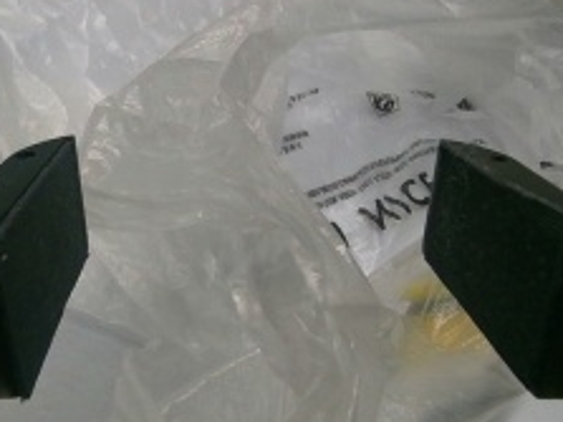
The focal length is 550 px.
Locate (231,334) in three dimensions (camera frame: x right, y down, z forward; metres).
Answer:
(-0.018, 0.042, 0.190)

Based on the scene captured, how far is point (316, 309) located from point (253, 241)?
0.033 m

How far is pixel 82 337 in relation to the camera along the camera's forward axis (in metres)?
0.186

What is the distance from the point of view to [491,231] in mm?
97

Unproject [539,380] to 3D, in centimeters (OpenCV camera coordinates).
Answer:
(3.8, 2.5, 8.7)

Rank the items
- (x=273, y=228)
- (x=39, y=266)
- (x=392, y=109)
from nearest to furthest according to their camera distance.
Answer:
1. (x=39, y=266)
2. (x=273, y=228)
3. (x=392, y=109)

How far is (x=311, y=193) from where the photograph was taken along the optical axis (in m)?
0.244

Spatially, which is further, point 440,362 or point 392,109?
point 392,109

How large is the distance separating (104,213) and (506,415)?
0.544 ft

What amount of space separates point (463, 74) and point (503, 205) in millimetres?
243

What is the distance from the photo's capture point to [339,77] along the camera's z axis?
0.293 metres

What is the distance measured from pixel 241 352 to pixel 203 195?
5.8cm

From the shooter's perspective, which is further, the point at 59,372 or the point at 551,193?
the point at 59,372

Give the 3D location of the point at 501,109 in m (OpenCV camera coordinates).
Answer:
(0.116, -0.054, 0.304)

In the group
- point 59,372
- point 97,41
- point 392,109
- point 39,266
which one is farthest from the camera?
point 392,109

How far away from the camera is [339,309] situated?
0.195 metres

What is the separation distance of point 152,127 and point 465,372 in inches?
6.03

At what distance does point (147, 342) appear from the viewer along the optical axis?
0.189m

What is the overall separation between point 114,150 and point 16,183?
0.428 ft

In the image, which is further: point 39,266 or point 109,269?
point 109,269

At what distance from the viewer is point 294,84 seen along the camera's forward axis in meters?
0.278

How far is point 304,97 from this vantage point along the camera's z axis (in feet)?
0.906

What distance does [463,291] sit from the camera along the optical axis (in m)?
0.105
